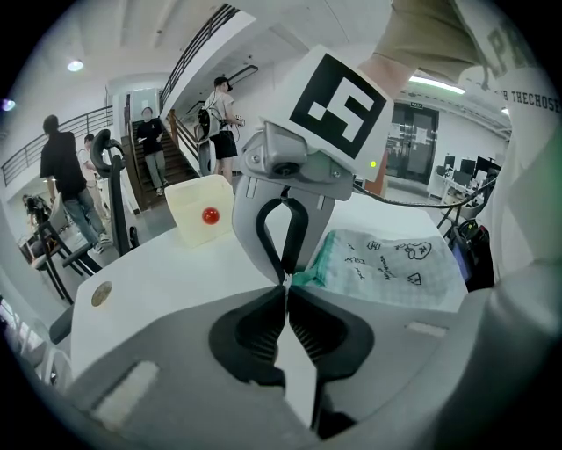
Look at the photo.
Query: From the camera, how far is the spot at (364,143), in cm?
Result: Maybe 9.1 cm.
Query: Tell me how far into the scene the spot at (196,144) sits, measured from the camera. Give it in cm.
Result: The spot at (196,144) sits about 230.1 cm away.
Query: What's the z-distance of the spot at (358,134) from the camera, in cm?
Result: Estimated at 8.7 cm.
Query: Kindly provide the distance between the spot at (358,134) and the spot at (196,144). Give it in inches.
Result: Roughly 131.0 in in a straight line.
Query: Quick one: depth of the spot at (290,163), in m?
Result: Its depth is about 0.096 m.
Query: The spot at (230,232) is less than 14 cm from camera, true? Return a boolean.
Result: false
